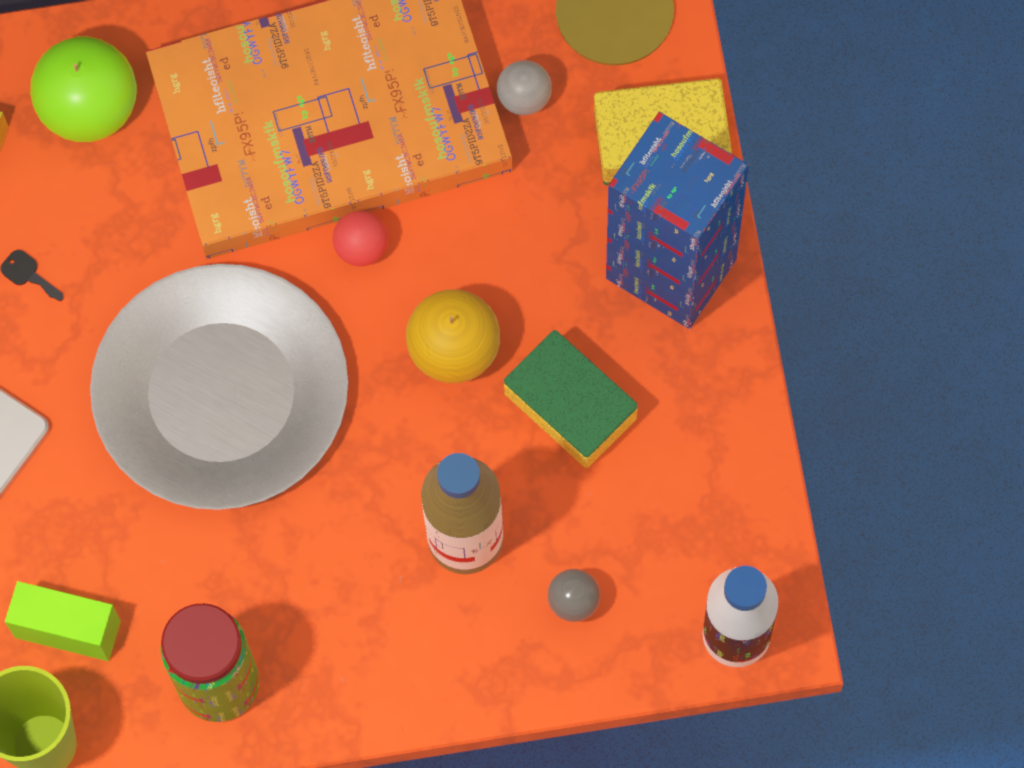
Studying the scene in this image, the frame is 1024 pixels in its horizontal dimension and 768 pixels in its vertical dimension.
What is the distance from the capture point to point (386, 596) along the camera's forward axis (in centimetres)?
260.7

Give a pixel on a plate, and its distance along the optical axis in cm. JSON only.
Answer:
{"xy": [219, 386], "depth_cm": 265.6}

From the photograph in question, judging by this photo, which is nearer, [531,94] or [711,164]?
[711,164]

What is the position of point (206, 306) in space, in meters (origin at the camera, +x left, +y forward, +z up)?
(0.235, 2.670, 0.060)

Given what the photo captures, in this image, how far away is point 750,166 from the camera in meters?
3.609

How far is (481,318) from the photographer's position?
8.564 feet

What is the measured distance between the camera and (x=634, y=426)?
8.676ft

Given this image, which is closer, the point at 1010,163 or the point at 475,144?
the point at 475,144

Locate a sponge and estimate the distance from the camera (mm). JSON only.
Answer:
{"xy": [570, 398], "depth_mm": 2617}

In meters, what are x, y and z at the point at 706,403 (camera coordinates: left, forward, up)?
(-0.148, 2.649, -0.015)

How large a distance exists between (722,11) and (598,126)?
101.2cm

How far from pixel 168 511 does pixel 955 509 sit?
111.4cm

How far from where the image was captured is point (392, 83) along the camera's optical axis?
270.0 centimetres

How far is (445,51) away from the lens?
270.8 cm

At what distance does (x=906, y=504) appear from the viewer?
3.494 m

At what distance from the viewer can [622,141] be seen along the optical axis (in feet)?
8.778

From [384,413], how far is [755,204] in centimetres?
102.8

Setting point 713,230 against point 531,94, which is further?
point 531,94

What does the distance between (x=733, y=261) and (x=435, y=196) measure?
0.780 ft
